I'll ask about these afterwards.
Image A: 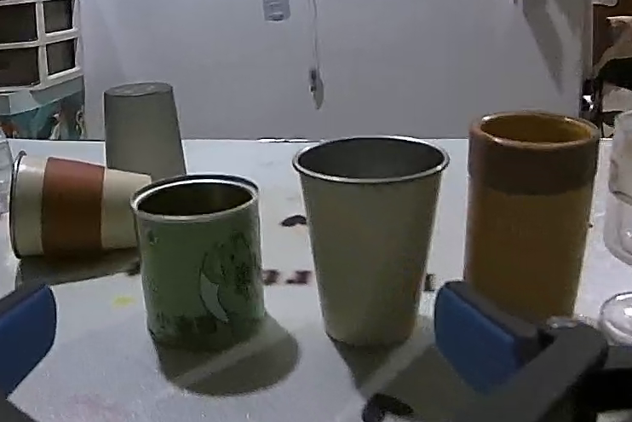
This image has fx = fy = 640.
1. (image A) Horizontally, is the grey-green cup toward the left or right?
left
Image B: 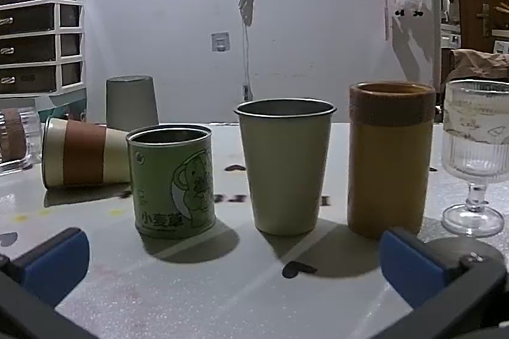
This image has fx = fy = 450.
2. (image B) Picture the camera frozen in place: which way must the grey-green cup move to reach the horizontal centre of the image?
right
